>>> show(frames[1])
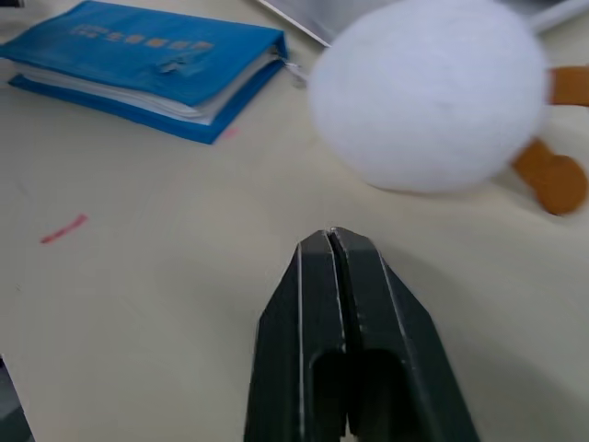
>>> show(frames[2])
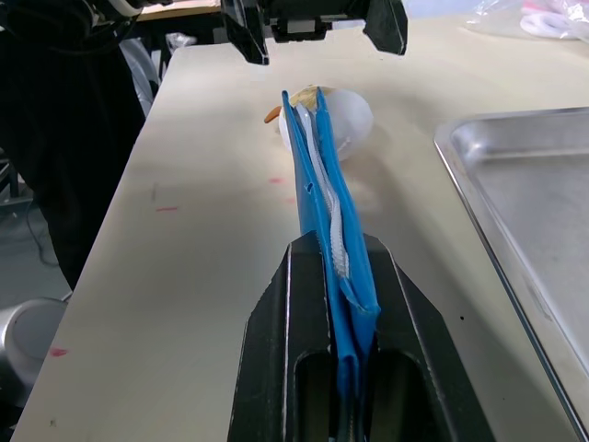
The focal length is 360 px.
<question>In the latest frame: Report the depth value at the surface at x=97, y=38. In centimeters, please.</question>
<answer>~32.4 cm.</answer>
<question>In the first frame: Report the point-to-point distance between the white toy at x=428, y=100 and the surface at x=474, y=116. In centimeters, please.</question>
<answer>~1.4 cm.</answer>
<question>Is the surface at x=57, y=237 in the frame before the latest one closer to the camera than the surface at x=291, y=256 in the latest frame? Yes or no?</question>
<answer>No.</answer>
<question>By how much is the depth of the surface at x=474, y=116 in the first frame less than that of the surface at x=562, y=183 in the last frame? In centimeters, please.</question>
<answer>12.0 cm.</answer>
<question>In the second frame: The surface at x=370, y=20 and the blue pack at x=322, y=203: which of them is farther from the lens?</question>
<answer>The surface at x=370, y=20.</answer>
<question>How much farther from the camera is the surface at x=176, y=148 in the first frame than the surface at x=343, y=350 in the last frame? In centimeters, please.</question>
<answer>11.8 cm.</answer>
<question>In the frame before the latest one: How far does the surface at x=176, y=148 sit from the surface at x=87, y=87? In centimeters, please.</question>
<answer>~8.2 cm.</answer>
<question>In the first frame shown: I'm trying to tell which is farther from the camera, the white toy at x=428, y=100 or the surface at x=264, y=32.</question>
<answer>The surface at x=264, y=32.</answer>
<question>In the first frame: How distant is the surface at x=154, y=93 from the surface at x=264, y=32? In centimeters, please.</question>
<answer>~7.6 cm.</answer>
